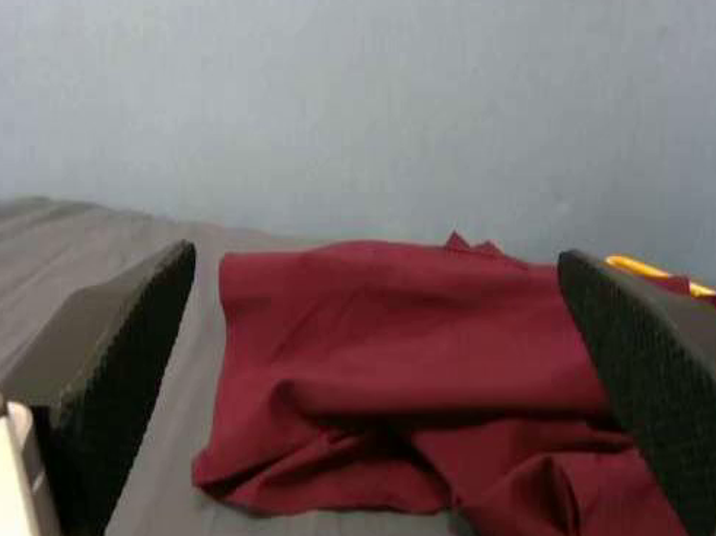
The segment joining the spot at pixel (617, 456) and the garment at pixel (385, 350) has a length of 7 inches.
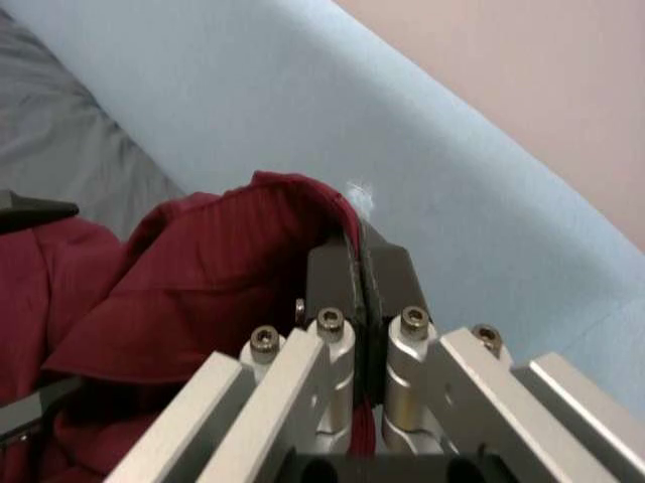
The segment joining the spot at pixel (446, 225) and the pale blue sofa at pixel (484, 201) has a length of 2 inches.
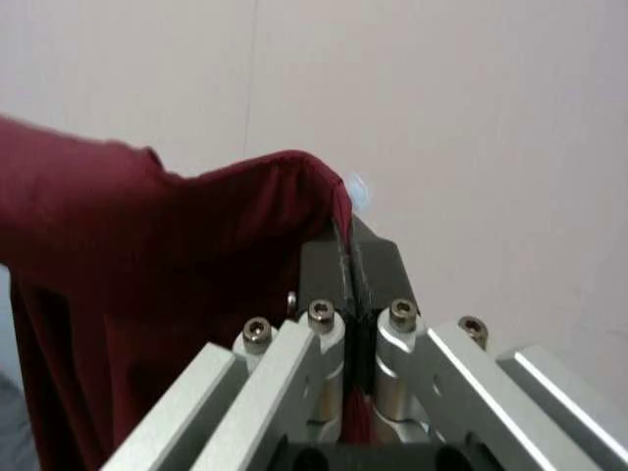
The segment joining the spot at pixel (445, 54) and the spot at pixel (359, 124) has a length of 4 inches.
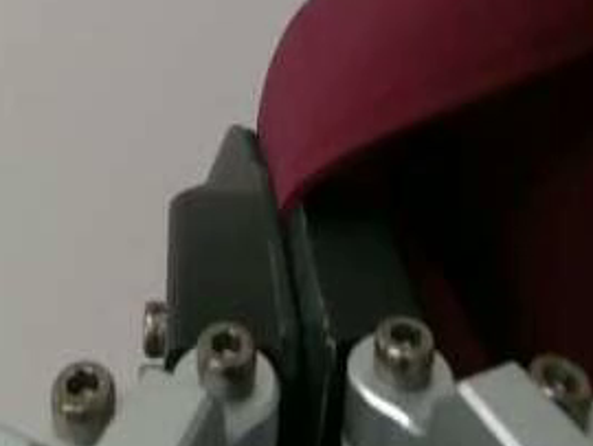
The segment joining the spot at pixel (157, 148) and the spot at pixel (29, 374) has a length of 5 inches.
